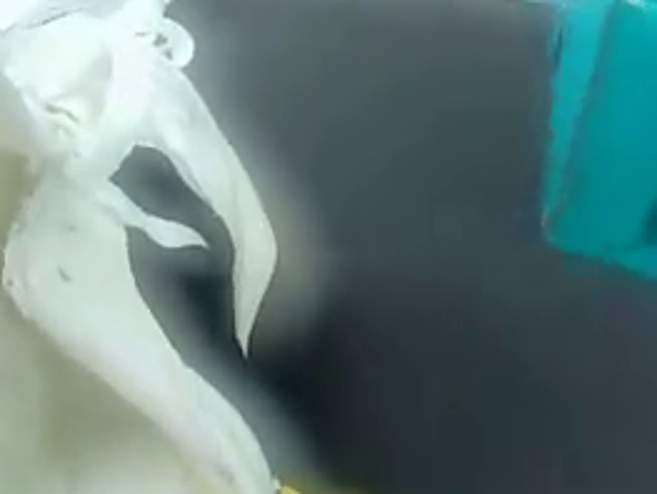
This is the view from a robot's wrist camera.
the surface at column 463, row 51 depth: 409 mm
depth offset the surface at column 450, row 135 relative to the surface at column 393, row 330: 83 mm
the surface at column 350, row 450 depth from viewpoint: 228 mm
camera range to the surface at column 633, row 163: 219 mm
the surface at column 495, row 377 depth (from camera): 243 mm
